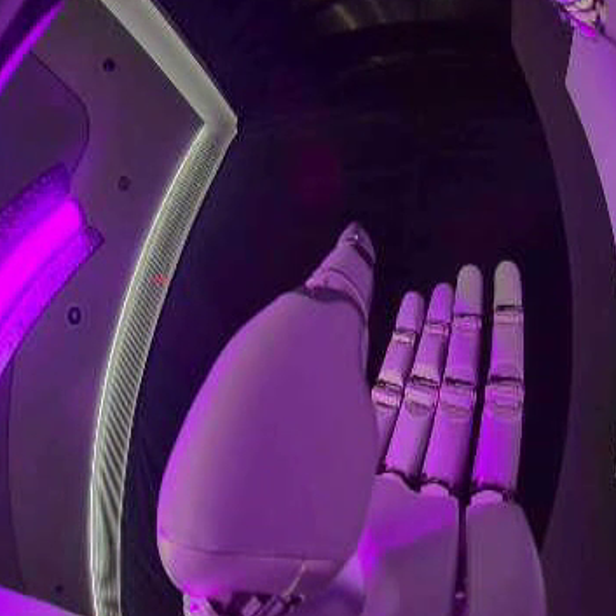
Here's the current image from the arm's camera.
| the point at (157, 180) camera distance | 55.0 inches |
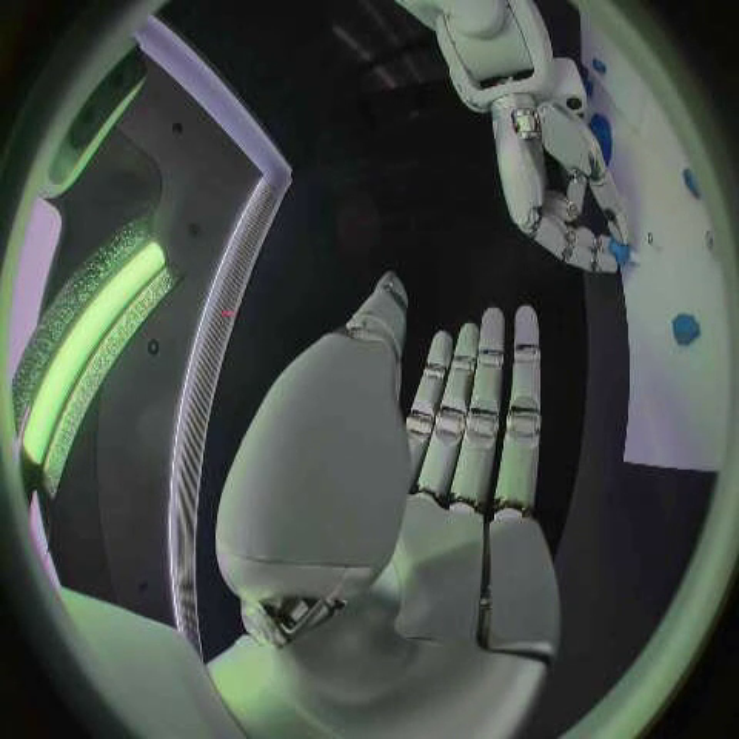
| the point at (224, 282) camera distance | 51.5 inches |
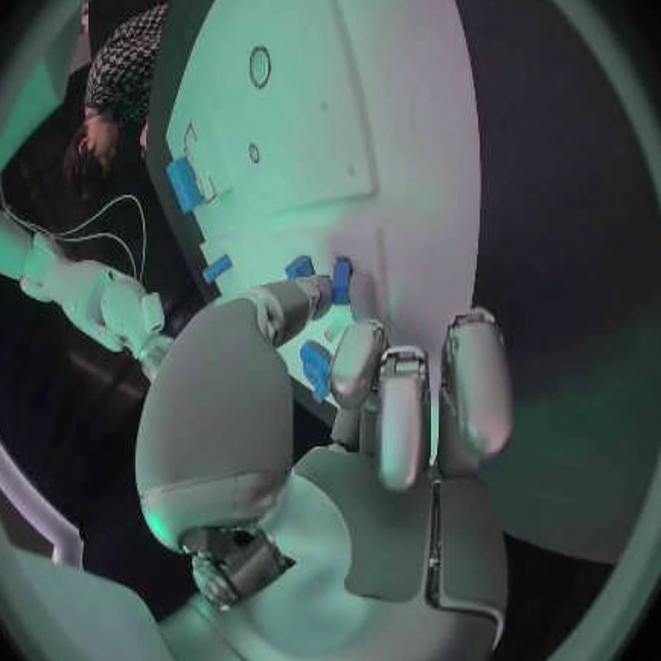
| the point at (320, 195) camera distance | 4.5 inches |
